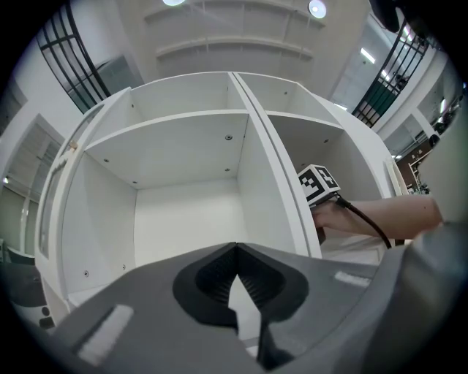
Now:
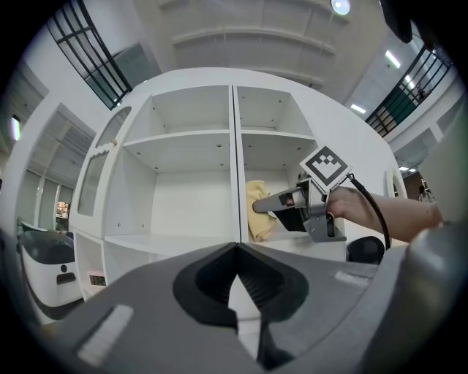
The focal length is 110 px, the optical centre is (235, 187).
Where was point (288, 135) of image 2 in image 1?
[320, 121]
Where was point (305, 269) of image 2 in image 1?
on the gripper
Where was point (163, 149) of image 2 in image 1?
[140, 149]
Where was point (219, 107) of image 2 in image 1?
[215, 100]
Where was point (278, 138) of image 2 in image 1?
[310, 125]
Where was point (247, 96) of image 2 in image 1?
[249, 86]
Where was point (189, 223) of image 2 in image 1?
hidden
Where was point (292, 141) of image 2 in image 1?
[322, 130]
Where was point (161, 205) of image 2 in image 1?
[145, 235]
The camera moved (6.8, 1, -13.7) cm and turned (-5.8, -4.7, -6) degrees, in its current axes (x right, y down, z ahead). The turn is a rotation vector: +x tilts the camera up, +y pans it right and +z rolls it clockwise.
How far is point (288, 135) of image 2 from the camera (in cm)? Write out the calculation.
Match in image 1: (320, 121)
Lens distortion: too large to triangulate
Estimated depth: about 30.2 cm
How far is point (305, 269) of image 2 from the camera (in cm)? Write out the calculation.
Match in image 1: it moves with the camera, so can't triangulate
Estimated depth: about 5.0 cm
